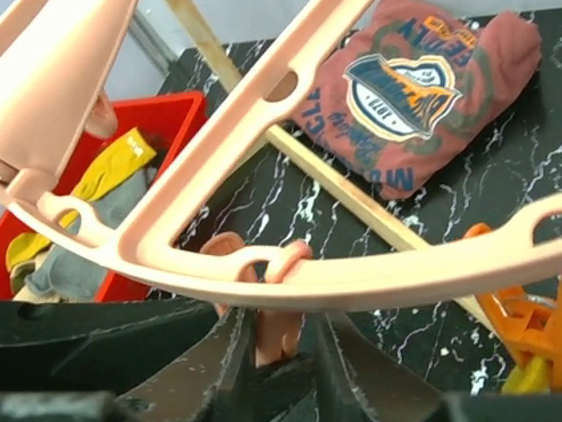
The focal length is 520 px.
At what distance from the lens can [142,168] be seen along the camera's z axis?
0.74 m

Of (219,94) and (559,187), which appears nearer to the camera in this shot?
(559,187)

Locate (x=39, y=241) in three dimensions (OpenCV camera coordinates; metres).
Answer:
(-0.347, 0.044, 0.755)

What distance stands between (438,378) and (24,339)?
37.6 cm

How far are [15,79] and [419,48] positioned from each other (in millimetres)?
578

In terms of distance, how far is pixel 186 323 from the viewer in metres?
0.16

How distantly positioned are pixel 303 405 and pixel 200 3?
65.8cm

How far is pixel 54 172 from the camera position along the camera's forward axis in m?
0.16

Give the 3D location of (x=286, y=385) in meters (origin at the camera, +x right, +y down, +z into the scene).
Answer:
(0.002, 0.052, 0.155)

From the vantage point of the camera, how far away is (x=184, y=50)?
3.184 feet

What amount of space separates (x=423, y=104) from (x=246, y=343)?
1.745 ft

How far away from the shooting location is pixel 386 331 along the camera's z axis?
1.595ft

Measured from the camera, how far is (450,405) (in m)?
0.04

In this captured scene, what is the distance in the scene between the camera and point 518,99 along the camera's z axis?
0.57 m

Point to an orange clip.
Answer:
(554, 314)

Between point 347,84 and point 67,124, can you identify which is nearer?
point 67,124

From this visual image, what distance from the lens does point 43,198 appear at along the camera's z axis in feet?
0.51

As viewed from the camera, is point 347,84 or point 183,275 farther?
point 347,84
